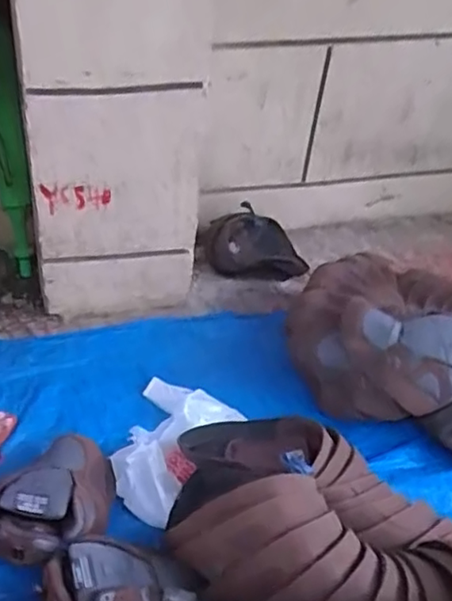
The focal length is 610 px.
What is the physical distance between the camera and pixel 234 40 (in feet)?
4.18

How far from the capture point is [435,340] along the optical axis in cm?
100.1

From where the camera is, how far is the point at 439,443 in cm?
104.5

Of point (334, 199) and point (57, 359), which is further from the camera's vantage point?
point (334, 199)

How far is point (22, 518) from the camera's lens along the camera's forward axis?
0.73m

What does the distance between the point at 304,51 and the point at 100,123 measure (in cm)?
49.9

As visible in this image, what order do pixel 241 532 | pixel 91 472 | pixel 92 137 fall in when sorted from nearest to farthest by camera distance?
pixel 241 532 < pixel 91 472 < pixel 92 137

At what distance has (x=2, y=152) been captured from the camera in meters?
1.18

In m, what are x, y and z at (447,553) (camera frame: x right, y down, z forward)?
(0.241, 0.282, 0.685)

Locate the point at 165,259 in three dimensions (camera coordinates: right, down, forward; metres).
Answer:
(-0.126, -0.079, 1.247)

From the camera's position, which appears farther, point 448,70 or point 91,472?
point 448,70

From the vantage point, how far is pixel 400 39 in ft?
4.66

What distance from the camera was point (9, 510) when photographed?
0.73m

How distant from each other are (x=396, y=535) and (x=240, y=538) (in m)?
0.22

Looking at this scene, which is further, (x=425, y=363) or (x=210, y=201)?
(x=210, y=201)

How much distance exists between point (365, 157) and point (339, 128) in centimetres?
12.3

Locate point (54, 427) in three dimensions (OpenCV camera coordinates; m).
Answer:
(-0.297, 0.221, 1.010)

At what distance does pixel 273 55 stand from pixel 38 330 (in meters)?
0.74

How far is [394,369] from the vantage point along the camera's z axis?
0.96m

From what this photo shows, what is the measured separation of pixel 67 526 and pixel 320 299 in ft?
1.92

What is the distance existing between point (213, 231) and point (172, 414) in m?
0.56

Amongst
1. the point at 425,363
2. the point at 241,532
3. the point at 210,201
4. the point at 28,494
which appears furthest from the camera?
the point at 210,201

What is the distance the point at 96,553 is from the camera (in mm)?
706
